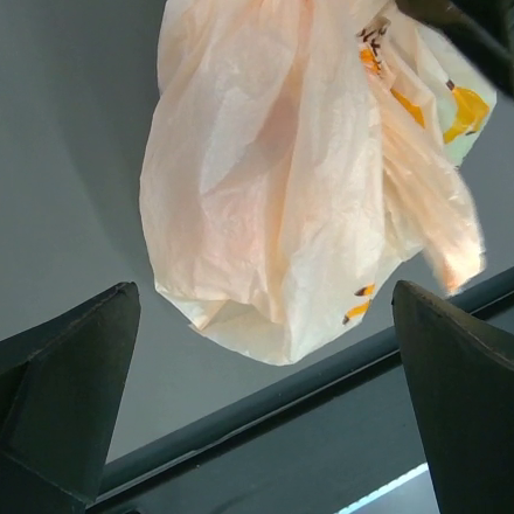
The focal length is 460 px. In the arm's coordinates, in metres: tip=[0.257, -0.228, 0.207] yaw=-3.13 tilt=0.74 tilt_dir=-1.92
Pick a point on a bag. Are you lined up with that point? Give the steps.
Bag: at (298, 172)
Going straight down, the gripper lands at: (217, 246)
Gap right in the picture: about 0.031 m
Gap up in the picture: about 0.036 m
Picture right, in the arm's axes = (cos(yaw), sin(yaw)) = (cos(-3.13), sin(-3.13)) = (-1.000, -0.012)
Picture up, in the arm's axes = (-sin(yaw), cos(yaw)) = (0.012, -1.000)
Move = gap right * picture right + gap up * picture up = 0.031 * (-1.000, -0.012) + 0.036 * (0.012, -1.000) = (-0.031, -0.036) m
Goal = tip + move = (0.257, -0.228) + (-0.031, -0.036) = (0.226, -0.264) m
Length of the move = sqrt((-0.031)^2 + (-0.036)^2) = 0.048 m
Lined up (within 0.02 m)? 0.048 >= 0.02, so no
